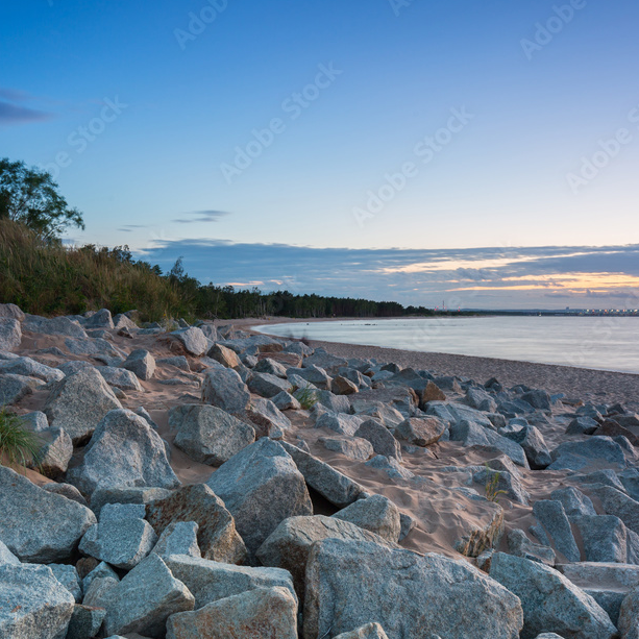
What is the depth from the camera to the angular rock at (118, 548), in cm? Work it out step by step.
Opposite edges: (78, 544), (154, 544)
Physical size across the line of sight ≈ 38.8 cm
Size in pixels = 154 - 78 = 76 px
Focal length ≈ 580 px
Distance from the camera = focal length × physical size / size in pixels = 580 × 38.8 / 76 = 296.1 cm
